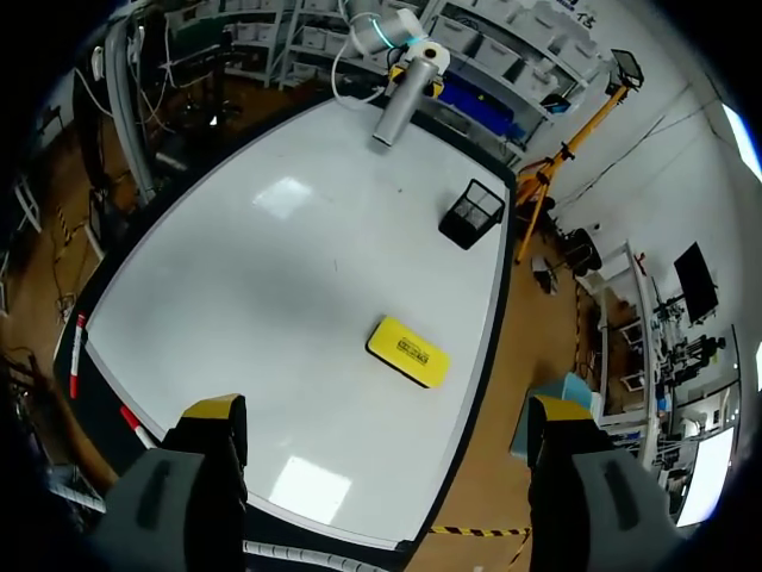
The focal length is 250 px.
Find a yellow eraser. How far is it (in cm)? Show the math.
Location: (395, 344)
Endpoints: (399, 370), (421, 337)
Span in pixels = √((421 - 399)² + (370 - 337)²) = 40 px
Real span ≈ 5.2 cm
Distance from the camera = focal length × real span / span in pixels = 250 × 5.2 / 40 = 32.5 cm
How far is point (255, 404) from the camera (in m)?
0.25
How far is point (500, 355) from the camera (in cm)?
137.3
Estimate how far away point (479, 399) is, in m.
0.35
